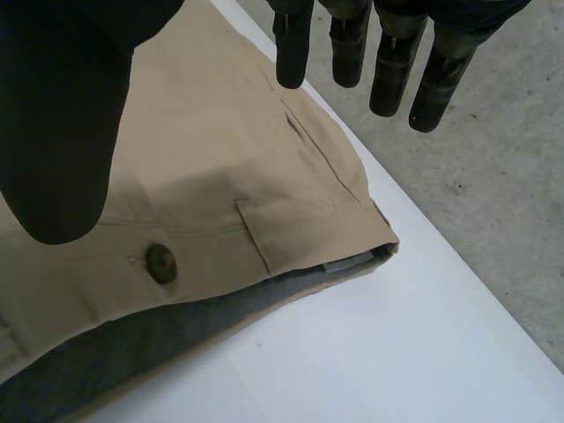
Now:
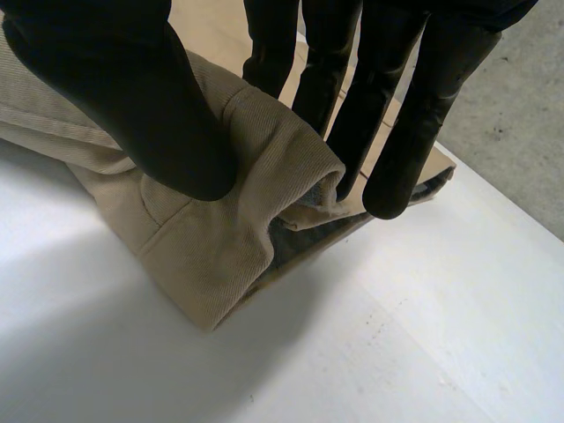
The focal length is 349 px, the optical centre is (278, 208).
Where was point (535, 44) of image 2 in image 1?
[503, 108]
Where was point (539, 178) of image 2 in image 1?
[489, 239]
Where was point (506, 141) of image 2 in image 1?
[464, 197]
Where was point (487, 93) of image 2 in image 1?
[453, 147]
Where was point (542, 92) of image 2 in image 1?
[503, 156]
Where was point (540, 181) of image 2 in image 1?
[490, 243]
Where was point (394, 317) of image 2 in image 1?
out of view
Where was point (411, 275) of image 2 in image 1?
[327, 387]
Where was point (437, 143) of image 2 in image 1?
[397, 187]
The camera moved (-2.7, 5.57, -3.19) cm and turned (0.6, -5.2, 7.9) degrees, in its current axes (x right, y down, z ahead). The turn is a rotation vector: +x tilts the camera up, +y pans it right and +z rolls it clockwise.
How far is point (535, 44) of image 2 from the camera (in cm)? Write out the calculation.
Same point in image 1: (503, 108)
Lens distortion: small
Without the rotation = (503, 108) rotated by (-0.6, 5.2, -7.9) degrees = (533, 72)
Parallax in y = 72 - 44 = 28 px
Pixels from centre = 72 - 208 = -136 px
Depth = (focal length · move down - pixels from centre · move ahead) / parallax = (349 · 5.57 - (-136) · (-3.19)) / 28 = (1943.93 - 433.84) / 28 = 1510.09 / 28 = 53.9 cm
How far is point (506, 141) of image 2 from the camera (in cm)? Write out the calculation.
Same point in image 1: (464, 197)
Lens distortion: small
Without the rotation = (464, 197) rotated by (-0.6, 5.2, -7.9) degrees = (503, 171)
Parallax in y = 171 - 141 = 30 px
Pixels from centre = 171 - 208 = -37 px
Depth = (focal length · move down - pixels from centre · move ahead) / parallax = (349 · 5.57 - (-37) · (-3.19)) / 30 = (1943.93 - 118.03) / 30 = 1825.9 / 30 = 60.9 cm
